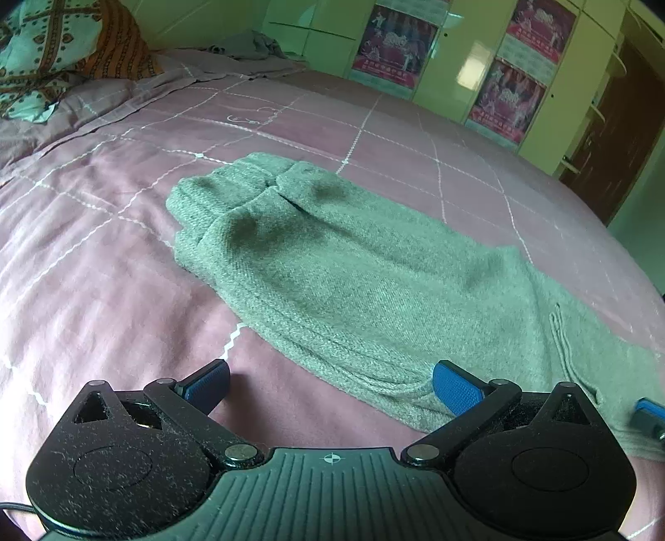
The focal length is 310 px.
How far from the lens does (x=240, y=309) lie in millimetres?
167

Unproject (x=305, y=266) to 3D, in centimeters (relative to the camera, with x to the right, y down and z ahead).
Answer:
(-1.8, -1.4, 20.2)

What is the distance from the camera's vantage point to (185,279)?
7.03 inches

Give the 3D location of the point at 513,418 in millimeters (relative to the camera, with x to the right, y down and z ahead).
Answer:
(57, 41, 81)

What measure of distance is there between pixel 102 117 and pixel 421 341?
1.726 ft

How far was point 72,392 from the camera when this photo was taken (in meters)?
0.104

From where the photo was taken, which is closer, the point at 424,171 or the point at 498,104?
the point at 424,171

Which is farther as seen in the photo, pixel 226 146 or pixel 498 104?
pixel 498 104

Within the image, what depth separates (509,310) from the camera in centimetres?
25.6

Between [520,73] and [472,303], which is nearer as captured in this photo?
[472,303]

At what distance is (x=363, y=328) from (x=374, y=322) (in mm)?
12

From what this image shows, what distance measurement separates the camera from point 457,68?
4.387 feet

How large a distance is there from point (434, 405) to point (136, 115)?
0.540 metres

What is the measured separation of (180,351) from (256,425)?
54 millimetres

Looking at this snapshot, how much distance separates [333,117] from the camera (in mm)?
526

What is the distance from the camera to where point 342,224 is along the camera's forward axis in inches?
9.48

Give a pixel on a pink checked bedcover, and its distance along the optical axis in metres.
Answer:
(125, 258), 0.173 metres

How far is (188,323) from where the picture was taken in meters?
0.158

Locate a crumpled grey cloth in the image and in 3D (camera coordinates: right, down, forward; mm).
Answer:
(249,48), at (-286, -825, 823)
